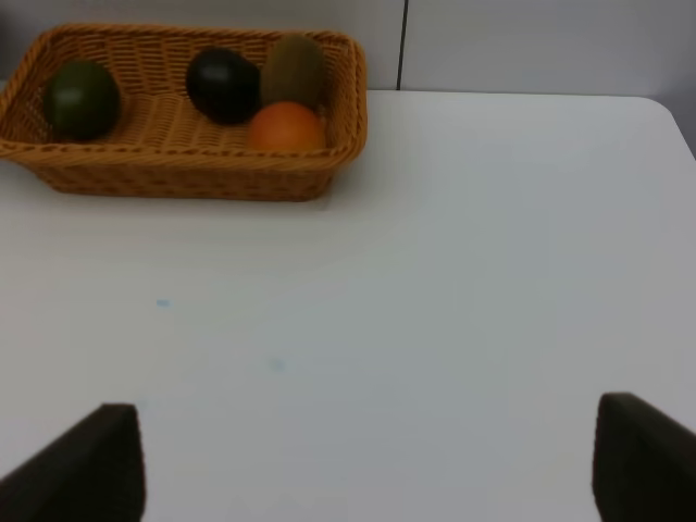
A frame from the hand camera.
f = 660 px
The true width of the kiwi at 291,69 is 2.3 inches.
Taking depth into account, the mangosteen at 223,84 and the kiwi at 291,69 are 2.5 inches apart.
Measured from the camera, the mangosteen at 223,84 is 23.6 inches away.
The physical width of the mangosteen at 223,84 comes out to 2.6 inches.
